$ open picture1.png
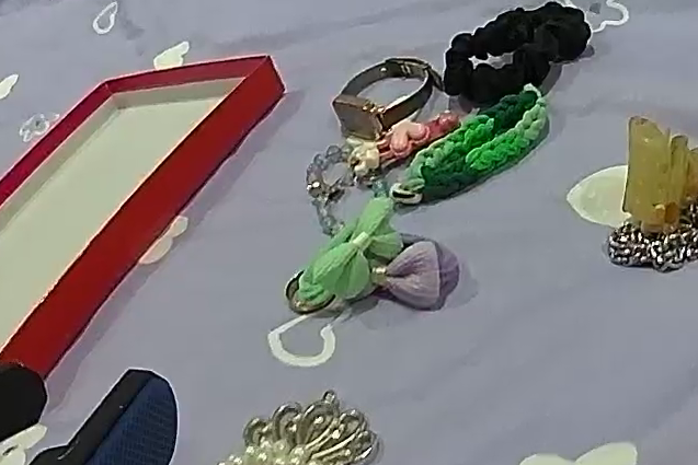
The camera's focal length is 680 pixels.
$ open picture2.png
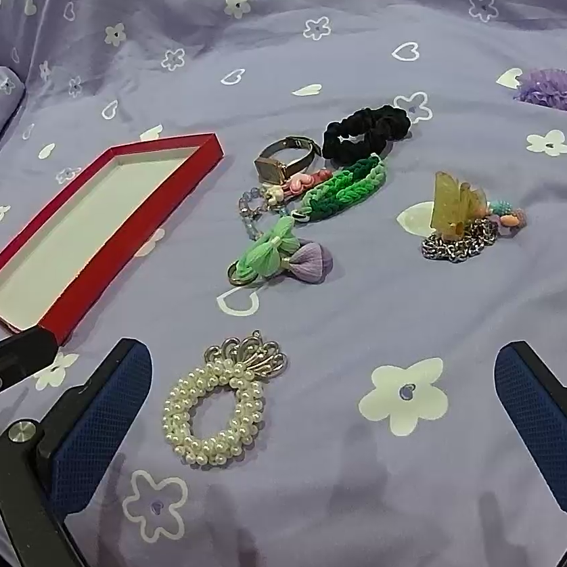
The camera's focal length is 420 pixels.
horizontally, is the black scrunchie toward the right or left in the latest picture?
right

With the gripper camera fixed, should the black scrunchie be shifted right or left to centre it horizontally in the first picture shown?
left

